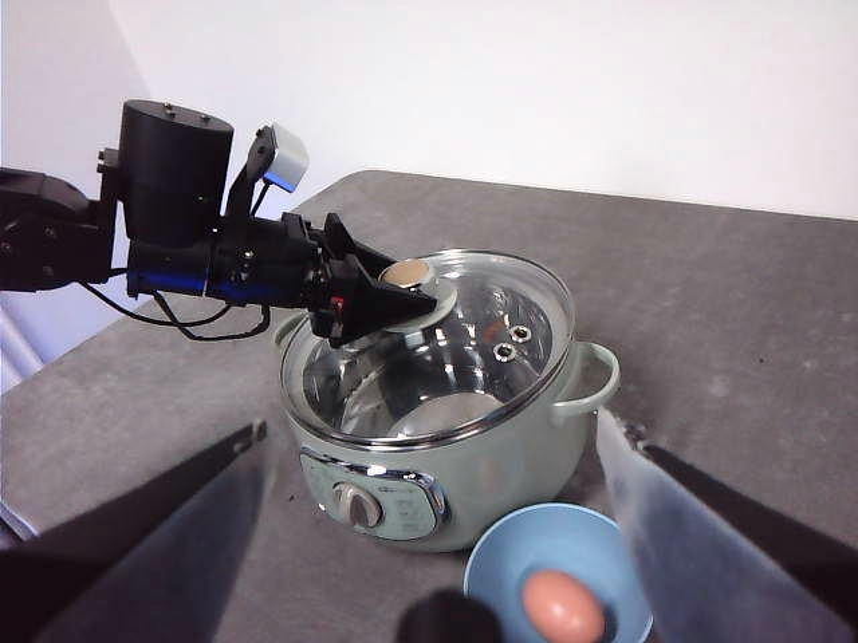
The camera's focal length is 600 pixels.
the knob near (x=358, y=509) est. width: 3.1 centimeters
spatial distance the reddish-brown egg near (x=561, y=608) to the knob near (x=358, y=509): 14.8 centimeters
